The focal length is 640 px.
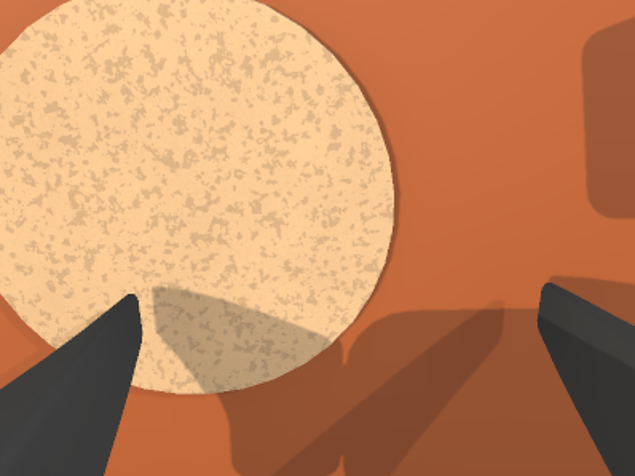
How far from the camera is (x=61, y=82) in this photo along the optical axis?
0.14 meters

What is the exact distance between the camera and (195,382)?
16.6cm

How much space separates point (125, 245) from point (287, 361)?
0.163 feet

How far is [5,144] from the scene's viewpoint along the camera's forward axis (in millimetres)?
144

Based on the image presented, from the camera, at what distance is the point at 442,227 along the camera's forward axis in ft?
0.51

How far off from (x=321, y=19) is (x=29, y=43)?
62 mm

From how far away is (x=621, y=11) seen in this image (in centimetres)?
13.8

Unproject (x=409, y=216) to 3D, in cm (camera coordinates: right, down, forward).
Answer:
(2.2, -0.5, 15.4)

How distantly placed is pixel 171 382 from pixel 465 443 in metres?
0.08

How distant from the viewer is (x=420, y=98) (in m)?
0.14

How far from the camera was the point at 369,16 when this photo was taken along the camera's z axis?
13.8 cm

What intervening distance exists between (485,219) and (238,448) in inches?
3.60

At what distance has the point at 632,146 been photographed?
14.8 centimetres

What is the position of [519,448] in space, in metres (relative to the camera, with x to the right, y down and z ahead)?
(0.056, 0.058, 0.178)

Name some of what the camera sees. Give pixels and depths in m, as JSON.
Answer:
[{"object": "coaster", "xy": [179, 182], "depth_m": 0.147}]
